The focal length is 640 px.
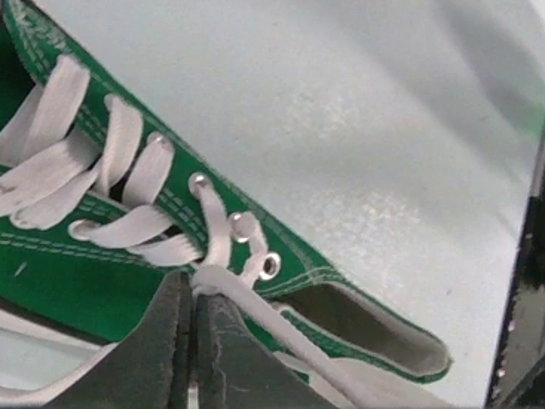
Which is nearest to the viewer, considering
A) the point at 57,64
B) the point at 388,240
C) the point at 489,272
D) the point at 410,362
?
the point at 57,64

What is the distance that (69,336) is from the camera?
0.652ft

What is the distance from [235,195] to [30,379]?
9.7 centimetres

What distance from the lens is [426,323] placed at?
0.39 meters

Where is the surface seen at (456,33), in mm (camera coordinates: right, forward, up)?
(115, 419, 108)

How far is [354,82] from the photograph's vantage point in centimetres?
34.5

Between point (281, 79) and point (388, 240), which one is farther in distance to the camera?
point (388, 240)

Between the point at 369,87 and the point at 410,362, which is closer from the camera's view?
the point at 410,362

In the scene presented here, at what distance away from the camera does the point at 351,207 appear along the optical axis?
1.116ft

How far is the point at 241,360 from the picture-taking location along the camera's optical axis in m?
0.09

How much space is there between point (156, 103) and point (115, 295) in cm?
9.0

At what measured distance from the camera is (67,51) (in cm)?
18.3

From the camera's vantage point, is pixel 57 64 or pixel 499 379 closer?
pixel 57 64

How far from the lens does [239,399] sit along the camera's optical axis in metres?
0.08

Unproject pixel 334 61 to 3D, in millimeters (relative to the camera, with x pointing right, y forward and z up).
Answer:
(31, 334, 73)

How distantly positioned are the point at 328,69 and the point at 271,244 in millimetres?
151

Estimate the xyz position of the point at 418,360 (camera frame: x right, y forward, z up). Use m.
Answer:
(0.055, 0.251, -0.060)

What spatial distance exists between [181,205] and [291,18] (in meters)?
0.16

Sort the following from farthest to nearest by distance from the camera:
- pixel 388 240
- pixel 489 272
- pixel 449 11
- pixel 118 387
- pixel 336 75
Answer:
pixel 489 272
pixel 449 11
pixel 388 240
pixel 336 75
pixel 118 387

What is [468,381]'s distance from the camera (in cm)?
41.9

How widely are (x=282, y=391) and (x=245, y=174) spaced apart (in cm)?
21.0

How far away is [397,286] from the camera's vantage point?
368mm
